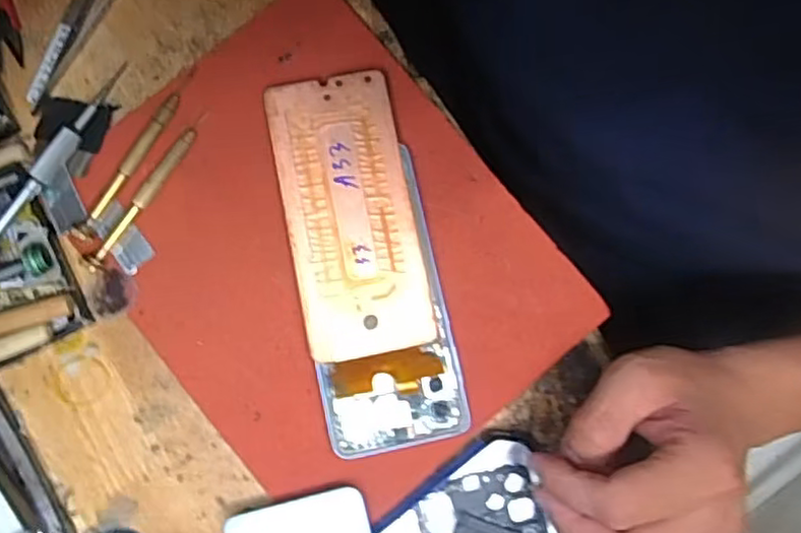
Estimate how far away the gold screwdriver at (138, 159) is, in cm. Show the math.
Opposite edges: (190, 73), (83, 230)
True size across the line of sight ≈ 10.5 cm
Size in the image = √((190 − 83)² + (230 − 73)²) = 190 px
Focal length ≈ 670 px
Distance from the camera = focal length × true size ÷ size in the image = 670 × 10.5 ÷ 190 = 37.0 cm
